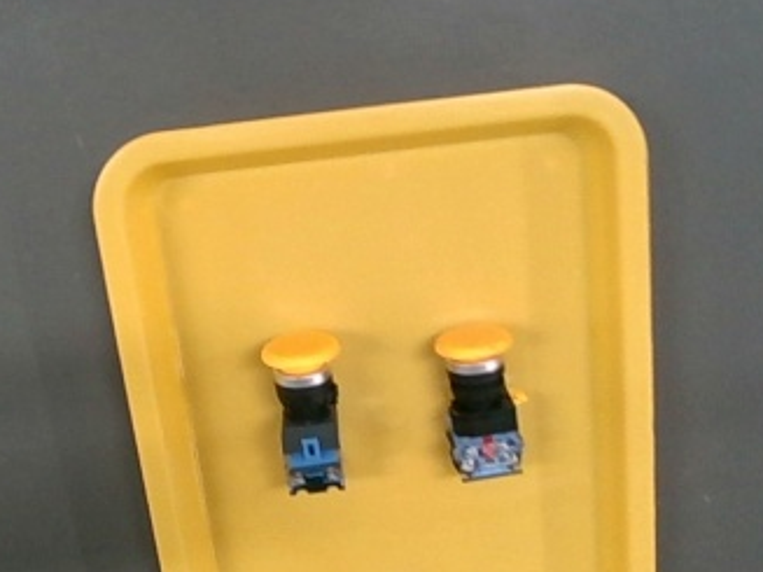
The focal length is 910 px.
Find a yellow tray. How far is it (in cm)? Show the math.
Position in the image: (381, 225)
Endpoints: (135, 439), (649, 380)
Span in pixels = sqrt((649 - 135)**2 + (439 - 380)**2) = 517 px
Actual span ~ 26.7 cm
Distance = focal length * actual span / span in pixels = 910 * 26.7 / 517 = 47.0 cm
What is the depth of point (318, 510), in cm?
51.2
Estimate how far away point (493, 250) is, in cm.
47.2
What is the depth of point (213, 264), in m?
0.47
